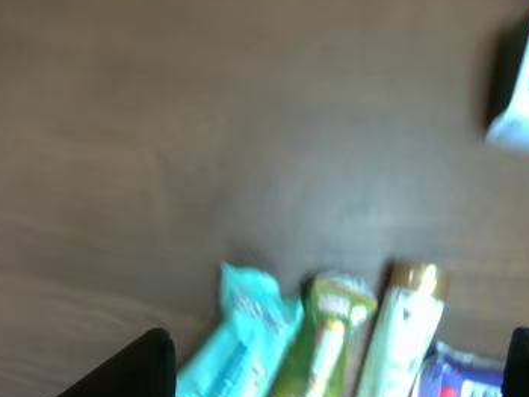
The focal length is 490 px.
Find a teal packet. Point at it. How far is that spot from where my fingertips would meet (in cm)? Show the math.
Where the fingertips would meet: at (326, 356), depth ≈ 9.5 cm
Teal packet: at (227, 378), depth ≈ 38.0 cm
Forward = object depth - fingertip depth = 38.0 - 9.5 = 28.5 cm
Right of the fingertips ≈ -8.0 cm
Down from the fingertips ≈ 11.8 cm
Distance = √(forward² + right² + down²) = √(28.5² + (-8.0)² + 11.8²) = 31.9 cm
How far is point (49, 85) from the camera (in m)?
0.42
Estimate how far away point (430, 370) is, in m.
0.38
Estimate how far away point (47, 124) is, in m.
0.42
